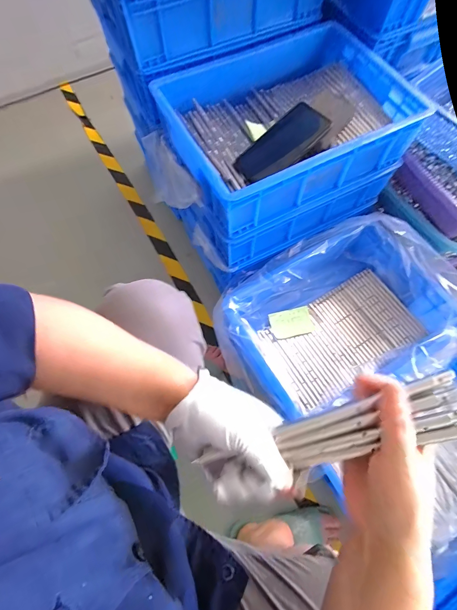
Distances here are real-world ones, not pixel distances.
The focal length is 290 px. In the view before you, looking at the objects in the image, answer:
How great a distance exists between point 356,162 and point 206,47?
354 mm

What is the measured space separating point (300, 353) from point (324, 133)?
0.428 meters

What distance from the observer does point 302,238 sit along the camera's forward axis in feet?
2.137

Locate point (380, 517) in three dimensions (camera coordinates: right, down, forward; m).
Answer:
(0.106, 0.148, 0.194)

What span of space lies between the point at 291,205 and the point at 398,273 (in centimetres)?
29.4

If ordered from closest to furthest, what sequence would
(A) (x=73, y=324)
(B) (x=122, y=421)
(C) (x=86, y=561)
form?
(C) (x=86, y=561)
(A) (x=73, y=324)
(B) (x=122, y=421)

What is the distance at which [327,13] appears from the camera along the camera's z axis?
0.593 metres

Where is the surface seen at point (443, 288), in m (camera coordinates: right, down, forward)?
(0.430, -0.032, 0.574)

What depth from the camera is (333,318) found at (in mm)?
685

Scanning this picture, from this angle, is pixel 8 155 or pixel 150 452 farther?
pixel 8 155

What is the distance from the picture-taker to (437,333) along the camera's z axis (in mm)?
554

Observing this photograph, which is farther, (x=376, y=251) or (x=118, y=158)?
(x=118, y=158)

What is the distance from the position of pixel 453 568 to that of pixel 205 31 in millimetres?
1070

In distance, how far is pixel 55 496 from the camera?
180 mm

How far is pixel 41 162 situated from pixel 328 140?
1115 millimetres

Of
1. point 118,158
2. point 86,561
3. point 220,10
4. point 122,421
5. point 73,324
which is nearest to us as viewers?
point 86,561

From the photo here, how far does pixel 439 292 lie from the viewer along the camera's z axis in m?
0.576

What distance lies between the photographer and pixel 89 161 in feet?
3.568

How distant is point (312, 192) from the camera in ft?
1.754

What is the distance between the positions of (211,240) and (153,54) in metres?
0.339

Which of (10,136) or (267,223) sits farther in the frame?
(10,136)

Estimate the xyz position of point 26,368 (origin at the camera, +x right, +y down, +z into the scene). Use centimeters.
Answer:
(-17.1, 5.5, 24.2)

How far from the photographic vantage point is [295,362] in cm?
64.4
